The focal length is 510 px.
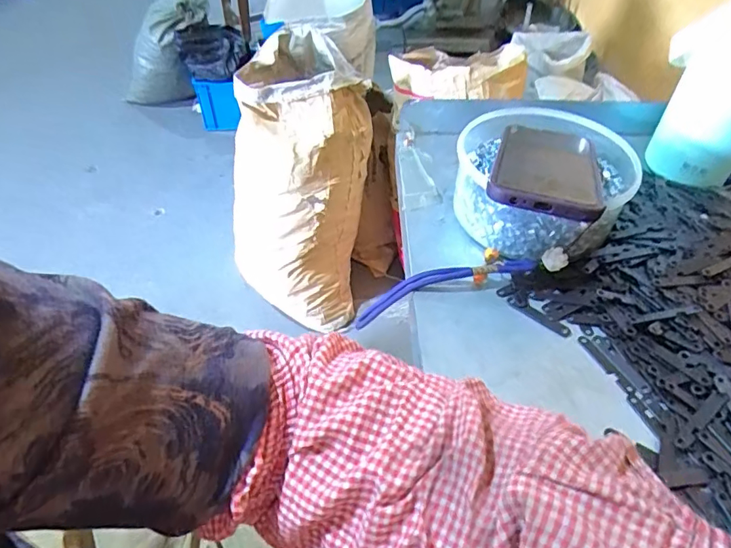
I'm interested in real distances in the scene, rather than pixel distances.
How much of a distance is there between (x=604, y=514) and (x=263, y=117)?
1148mm

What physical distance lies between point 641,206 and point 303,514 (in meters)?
0.404

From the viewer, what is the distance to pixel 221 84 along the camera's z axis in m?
2.079

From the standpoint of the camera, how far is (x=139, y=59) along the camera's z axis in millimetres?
1998

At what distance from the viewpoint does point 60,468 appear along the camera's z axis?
7.73 inches

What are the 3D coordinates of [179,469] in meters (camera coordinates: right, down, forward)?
(-0.083, 0.088, 0.230)

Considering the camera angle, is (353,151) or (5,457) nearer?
(5,457)

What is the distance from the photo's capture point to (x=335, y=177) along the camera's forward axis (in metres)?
1.247

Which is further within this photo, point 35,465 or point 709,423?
point 709,423

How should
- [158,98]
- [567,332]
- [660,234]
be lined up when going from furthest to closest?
[158,98] → [660,234] → [567,332]

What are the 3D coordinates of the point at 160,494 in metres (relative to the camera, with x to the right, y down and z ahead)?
(-0.092, 0.099, 0.230)

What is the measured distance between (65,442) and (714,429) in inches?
14.11

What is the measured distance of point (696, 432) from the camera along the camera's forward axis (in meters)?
0.324

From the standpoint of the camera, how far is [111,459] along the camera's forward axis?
21.3 cm

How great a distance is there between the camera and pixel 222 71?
2.239 metres

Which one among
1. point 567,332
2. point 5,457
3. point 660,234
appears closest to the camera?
point 5,457

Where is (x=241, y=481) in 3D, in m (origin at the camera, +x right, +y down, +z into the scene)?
(-0.060, 0.100, 0.248)

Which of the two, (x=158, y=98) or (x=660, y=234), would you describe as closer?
(x=660, y=234)

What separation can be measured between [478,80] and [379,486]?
1139mm

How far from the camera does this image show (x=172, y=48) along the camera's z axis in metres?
1.935

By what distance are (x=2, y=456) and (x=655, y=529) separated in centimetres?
24.9

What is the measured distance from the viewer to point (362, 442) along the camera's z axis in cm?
25.5
